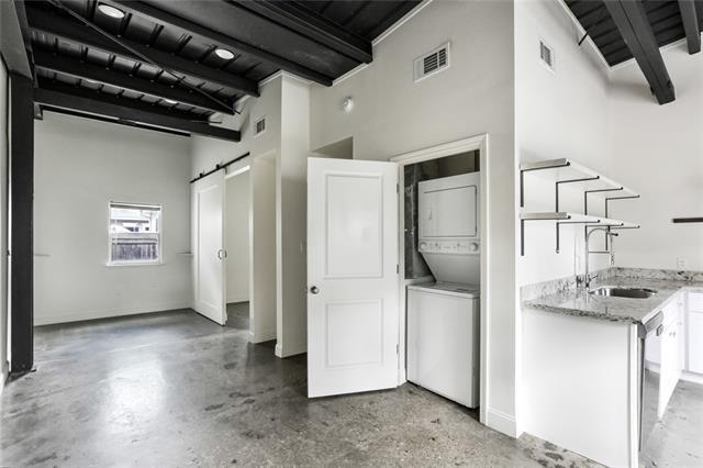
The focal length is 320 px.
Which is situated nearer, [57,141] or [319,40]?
[319,40]

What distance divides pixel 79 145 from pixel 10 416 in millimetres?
4651

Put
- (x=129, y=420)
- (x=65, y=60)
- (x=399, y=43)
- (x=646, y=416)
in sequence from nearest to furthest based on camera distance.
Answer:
(x=646, y=416) < (x=129, y=420) < (x=399, y=43) < (x=65, y=60)

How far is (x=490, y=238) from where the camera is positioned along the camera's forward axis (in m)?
2.29

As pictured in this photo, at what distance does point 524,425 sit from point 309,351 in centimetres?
169

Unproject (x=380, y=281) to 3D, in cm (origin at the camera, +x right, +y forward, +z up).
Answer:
(26, 289, -43)

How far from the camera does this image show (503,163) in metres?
2.21

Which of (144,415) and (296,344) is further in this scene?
(296,344)

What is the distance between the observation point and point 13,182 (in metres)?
3.17

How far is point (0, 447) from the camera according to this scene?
211 cm

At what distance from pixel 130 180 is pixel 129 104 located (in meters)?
1.83

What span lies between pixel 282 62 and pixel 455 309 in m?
2.83

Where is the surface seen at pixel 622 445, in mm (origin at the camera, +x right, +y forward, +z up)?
(1585, 1861, -1238)

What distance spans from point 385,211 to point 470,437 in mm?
1826

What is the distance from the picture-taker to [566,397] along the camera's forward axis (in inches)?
81.2

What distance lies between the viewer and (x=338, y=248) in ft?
9.26

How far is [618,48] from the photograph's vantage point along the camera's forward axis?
3363mm

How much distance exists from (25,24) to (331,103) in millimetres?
2624

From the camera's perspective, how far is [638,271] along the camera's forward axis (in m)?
3.56

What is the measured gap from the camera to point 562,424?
2068mm

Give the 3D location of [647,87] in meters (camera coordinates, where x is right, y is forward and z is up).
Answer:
(3.26, 3.51, 1.62)

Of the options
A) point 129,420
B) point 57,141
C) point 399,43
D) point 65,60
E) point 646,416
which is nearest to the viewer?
point 646,416
